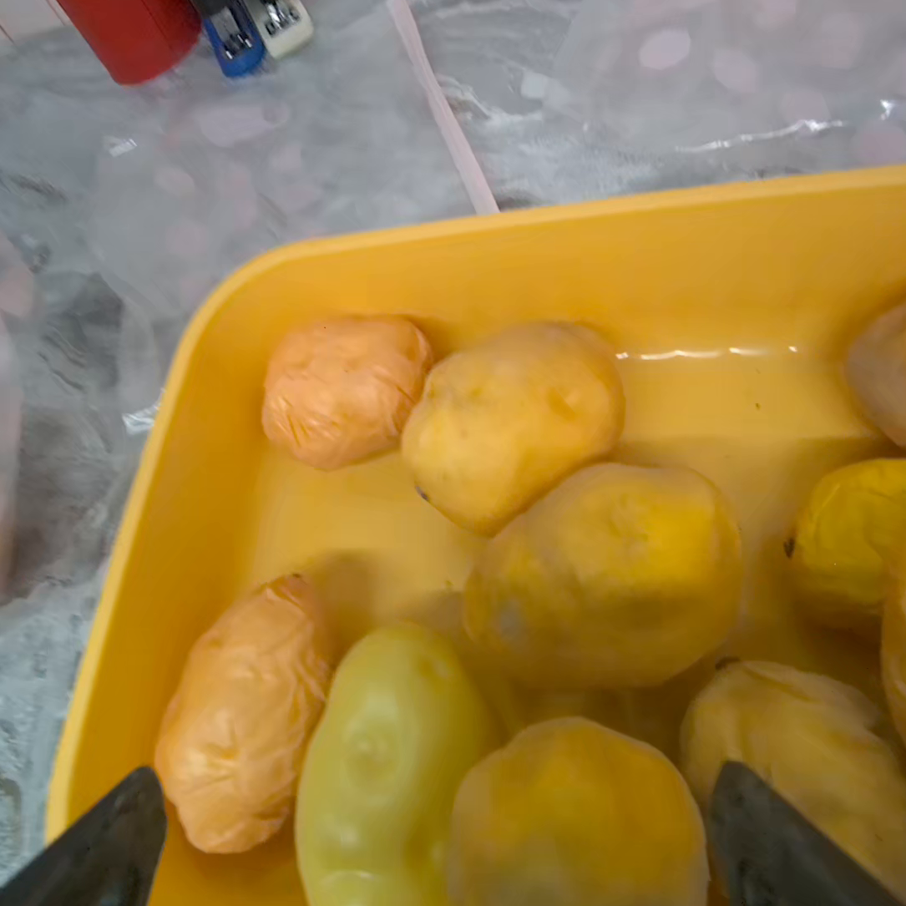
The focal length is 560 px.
### Would the fingertips overshoot the level of the glossy yellow tray near <733, 283> were the gripper moved 10 centimeters forward along its axis?
no

### Toward the glossy yellow tray near <733, 283>: must the rounder potato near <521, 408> shift left or right in the frame?
right

### up or down in the image to move the gripper toward the rounder potato?
up

